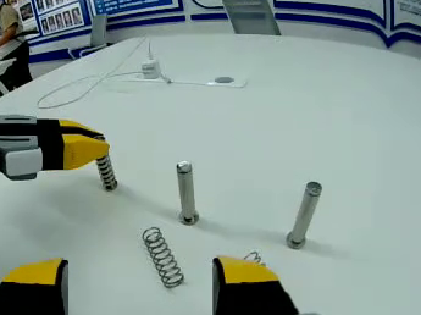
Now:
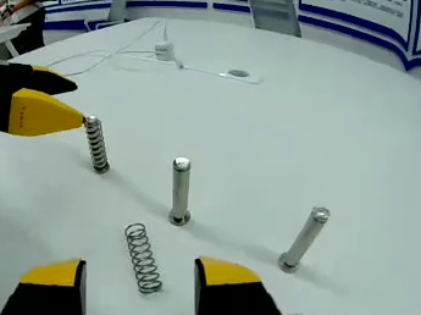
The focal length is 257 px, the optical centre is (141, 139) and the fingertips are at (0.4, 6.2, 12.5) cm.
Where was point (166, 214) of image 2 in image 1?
[176, 216]
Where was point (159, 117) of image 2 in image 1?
[156, 132]
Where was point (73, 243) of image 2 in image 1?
[97, 254]
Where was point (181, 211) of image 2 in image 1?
[189, 212]
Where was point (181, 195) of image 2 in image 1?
[187, 197]
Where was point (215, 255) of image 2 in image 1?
[231, 252]
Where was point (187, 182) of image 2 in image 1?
[191, 184]
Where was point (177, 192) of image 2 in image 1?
[184, 194]
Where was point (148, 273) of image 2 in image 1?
[170, 269]
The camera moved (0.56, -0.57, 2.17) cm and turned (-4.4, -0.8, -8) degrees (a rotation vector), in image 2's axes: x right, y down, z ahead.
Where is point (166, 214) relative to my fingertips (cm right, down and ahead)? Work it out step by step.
Match in image 1: (176, 216)
Lens distortion: too large to triangulate
Depth by eye ~ 20.2 cm
Right of the camera ~ 2.0 cm
Down from the camera ~ 6.1 cm
From the fingertips = (right, down, depth) - fingertips = (2.0, 6.1, 20.2) - (0.4, 6.2, 12.5) = (1.6, -0.1, 7.7) cm
If I closed now, would that point be between the fingertips? no
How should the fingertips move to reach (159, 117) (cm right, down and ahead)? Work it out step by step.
Match in image 1: (156, 132)
Lens distortion: small
Without the rotation = (156, 132) rotated by (4.4, 0.8, 8) degrees = (162, 115)
Parallax in x = 162 - 159 = 3 px, too small to triangulate
Depth by eye ~ 33.7 cm
Right of the camera = (x - centre x) * depth / focal length = (159 - 141) * 33.7 / 257 = 2.4 cm
Down from the camera = (y - centre y) * depth / focal length = (117 - 139) * 33.7 / 257 = -2.9 cm
From the fingertips = (right, down, depth) - fingertips = (2.4, -2.9, 33.7) - (0.4, 6.2, 12.5) = (2.0, -9.1, 21.2) cm
If I closed now, would that point be between the fingertips? no
